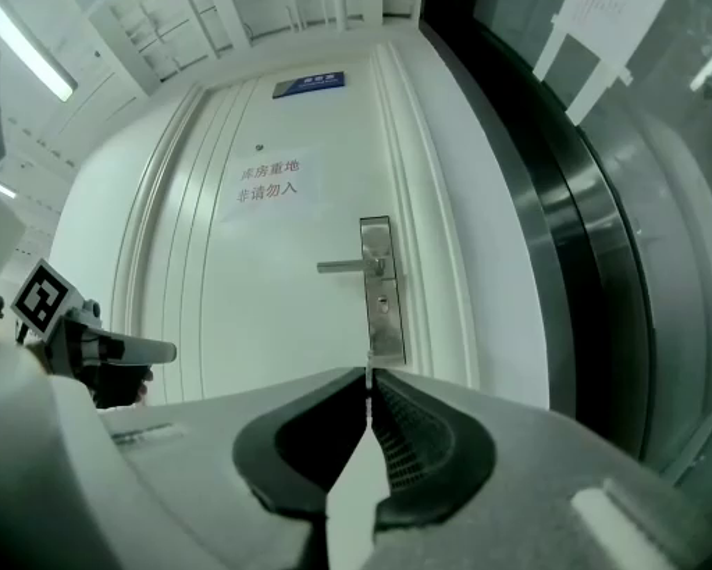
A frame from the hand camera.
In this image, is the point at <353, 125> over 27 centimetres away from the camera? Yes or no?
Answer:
yes
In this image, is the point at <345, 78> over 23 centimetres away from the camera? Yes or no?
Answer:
yes
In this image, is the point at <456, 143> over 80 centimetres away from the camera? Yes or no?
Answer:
no
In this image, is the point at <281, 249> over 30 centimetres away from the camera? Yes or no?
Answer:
yes
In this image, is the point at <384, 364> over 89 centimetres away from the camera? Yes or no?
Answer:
no
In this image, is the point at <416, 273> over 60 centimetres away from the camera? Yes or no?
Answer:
no
